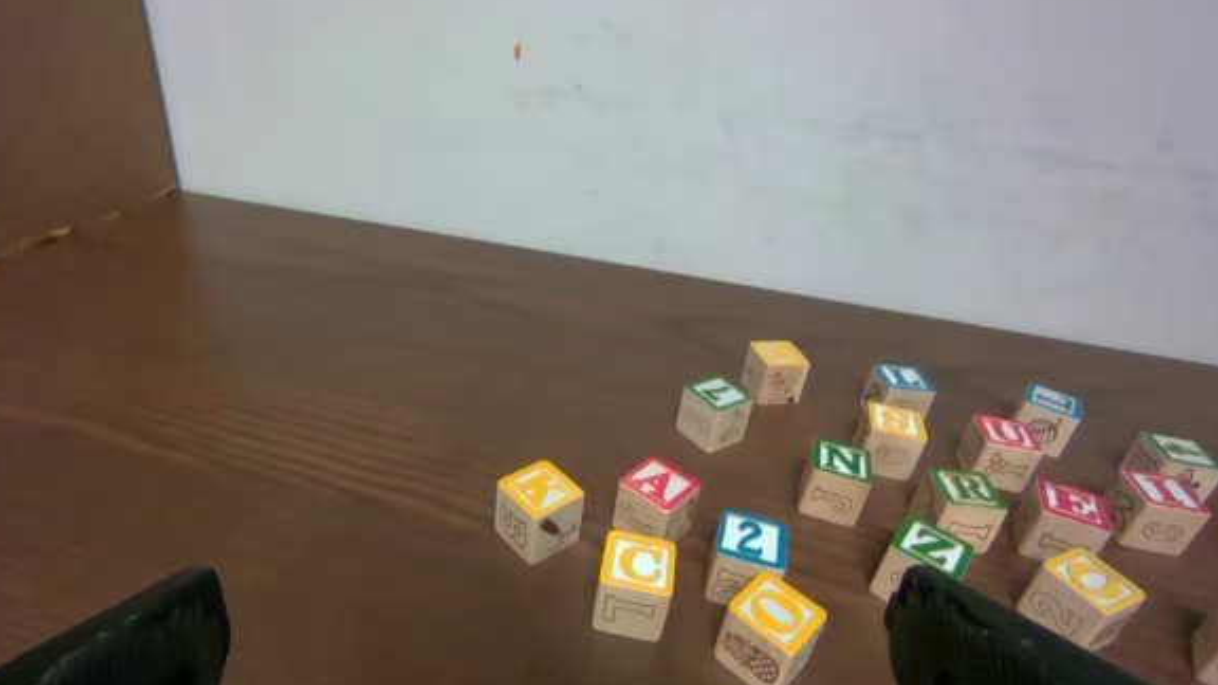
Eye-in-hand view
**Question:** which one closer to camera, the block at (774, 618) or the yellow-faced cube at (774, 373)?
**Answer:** the block

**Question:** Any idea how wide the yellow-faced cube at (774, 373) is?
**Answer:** around 0.041 meters

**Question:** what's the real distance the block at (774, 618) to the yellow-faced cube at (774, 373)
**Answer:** around 0.200 meters

